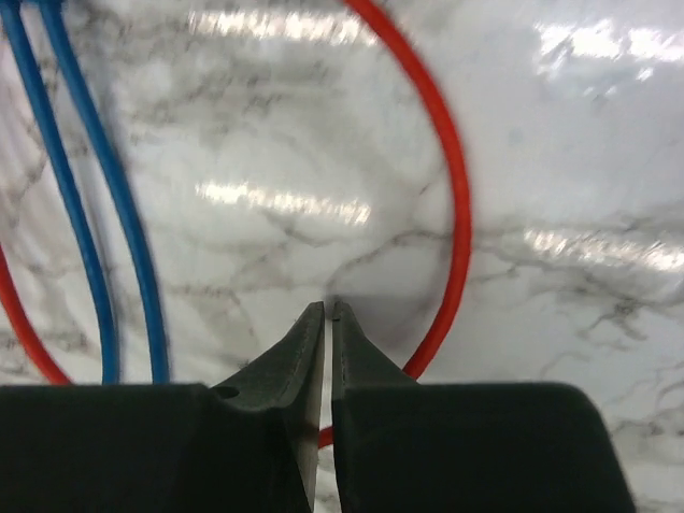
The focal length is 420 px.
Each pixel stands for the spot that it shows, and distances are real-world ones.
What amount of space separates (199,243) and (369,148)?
7.4 cm

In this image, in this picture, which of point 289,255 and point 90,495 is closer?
point 90,495

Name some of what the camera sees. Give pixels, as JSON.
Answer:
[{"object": "red cable", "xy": [456, 213]}]

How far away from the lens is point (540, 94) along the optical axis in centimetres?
11.0

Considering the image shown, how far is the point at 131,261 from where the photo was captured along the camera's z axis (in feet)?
0.562

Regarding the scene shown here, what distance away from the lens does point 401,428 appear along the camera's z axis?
32 mm

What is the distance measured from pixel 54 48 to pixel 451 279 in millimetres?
153

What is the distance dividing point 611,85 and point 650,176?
2.6 centimetres

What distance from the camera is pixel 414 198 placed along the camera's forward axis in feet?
0.427

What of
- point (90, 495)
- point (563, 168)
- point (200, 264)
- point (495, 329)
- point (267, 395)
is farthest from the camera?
point (200, 264)

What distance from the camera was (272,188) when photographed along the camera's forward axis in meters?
0.142

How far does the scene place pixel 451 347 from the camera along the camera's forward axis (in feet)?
0.477

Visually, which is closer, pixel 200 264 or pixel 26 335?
pixel 200 264

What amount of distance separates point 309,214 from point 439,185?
0.044 metres

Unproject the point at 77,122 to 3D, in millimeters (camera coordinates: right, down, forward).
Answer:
(-97, -49, 154)

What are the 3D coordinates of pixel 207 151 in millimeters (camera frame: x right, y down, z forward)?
(-46, -36, 144)

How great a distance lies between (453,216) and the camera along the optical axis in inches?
5.07

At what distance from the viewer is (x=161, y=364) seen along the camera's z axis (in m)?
0.185
